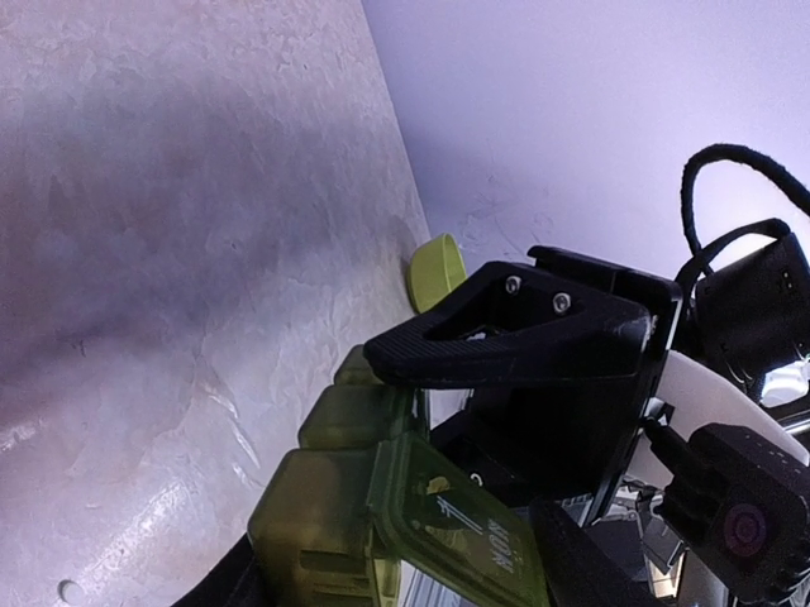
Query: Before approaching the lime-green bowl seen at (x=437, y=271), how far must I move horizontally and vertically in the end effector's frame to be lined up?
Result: right 0.032 m and down 0.086 m
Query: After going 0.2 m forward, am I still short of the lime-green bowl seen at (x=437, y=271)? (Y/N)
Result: Y
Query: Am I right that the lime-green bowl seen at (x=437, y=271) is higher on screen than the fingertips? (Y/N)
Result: Y
